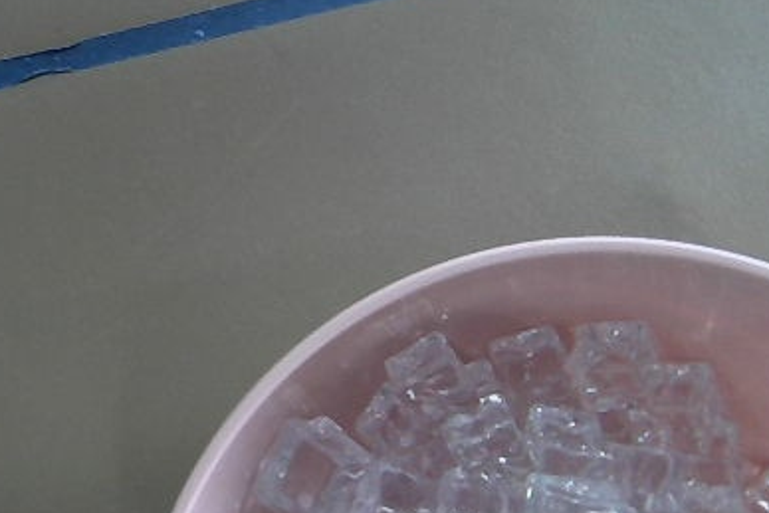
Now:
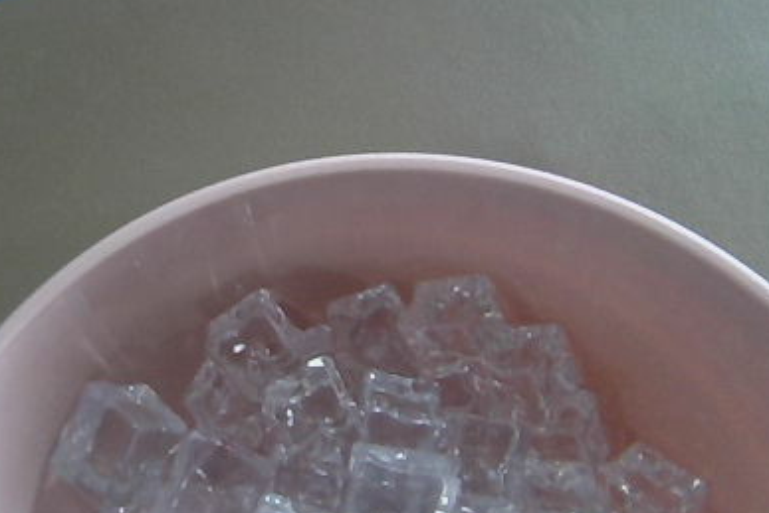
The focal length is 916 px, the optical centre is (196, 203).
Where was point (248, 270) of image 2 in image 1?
[424, 320]
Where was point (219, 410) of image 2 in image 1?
[399, 443]
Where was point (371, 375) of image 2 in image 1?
[537, 408]
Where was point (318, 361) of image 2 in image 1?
[490, 399]
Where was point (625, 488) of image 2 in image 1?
[765, 506]
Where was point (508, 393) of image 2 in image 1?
[659, 423]
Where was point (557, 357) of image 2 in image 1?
[707, 393]
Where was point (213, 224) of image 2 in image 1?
[427, 293]
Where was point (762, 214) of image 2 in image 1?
out of view
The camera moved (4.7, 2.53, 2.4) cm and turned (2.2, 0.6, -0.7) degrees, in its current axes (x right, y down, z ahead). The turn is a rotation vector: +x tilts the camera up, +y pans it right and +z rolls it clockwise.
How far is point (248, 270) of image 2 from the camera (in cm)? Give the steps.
Match in image 1: (424, 320)
Lens distortion: small
With the camera's turn undone = (424, 320) rotated by (-2.2, -0.6, 0.7) degrees = (413, 358)
Disparity in x = 413 - 248 = 165 px
Pixels from centre = 413 - 196 = 217 px
Depth = (focal length * move right - pixels from centre * move ahead) / disparity = (916 * 4.7 - 217 * 2.4) / 165 = (4305.2 - 520.8) / 165 = 3784.4 / 165 = 22.9 cm
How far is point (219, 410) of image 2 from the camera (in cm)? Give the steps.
Match in image 1: (399, 443)
Lens distortion: small
With the camera's turn undone = (399, 443) rotated by (-2.2, -0.6, 0.7) degrees = (388, 483)
Disparity in x = 388 - 219 = 169 px
Pixels from centre = 388 - 196 = 192 px
Depth = (focal length * move right - pixels from centre * move ahead) / disparity = (916 * 4.7 - 192 * 2.4) / 169 = (4305.2 - 460.8) / 169 = 3844.4 / 169 = 22.7 cm
